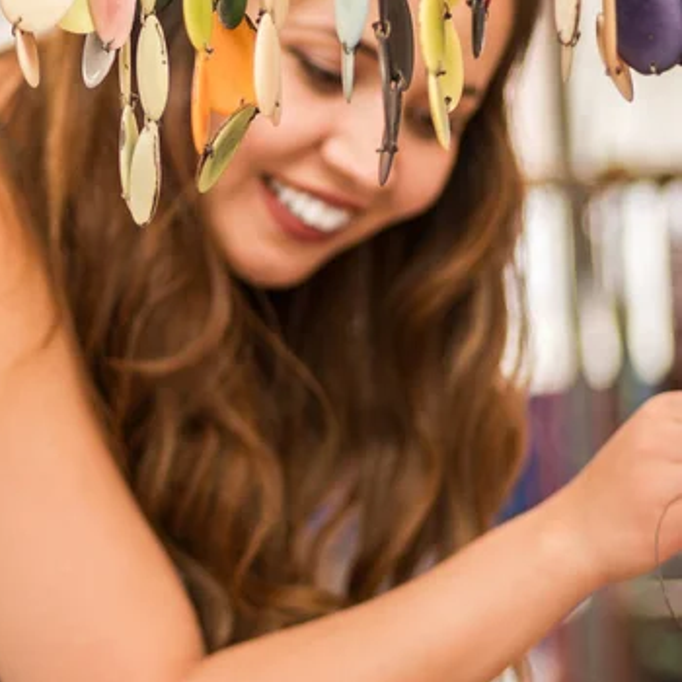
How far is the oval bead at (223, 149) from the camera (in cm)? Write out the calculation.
Edges: (247, 105), (198, 191)
True size ≈ 3.7 cm
Size in the image = sqrt((247 - 198)^2 + (191 - 105)^2) = 99 px
Focal length ≈ 2930 px
Distance = focal length * true size / size in the image = 2930 * 3.7 / 99 = 109.5 cm
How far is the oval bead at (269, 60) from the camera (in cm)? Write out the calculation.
Edges: (267, 12), (266, 118)
True size ≈ 3.8 cm
Size in the image = sqrt((267 - 266)^2 + (118 - 12)^2) = 106 px
Distance = focal length * true size / size in the image = 2930 * 3.8 / 106 = 105.0 cm
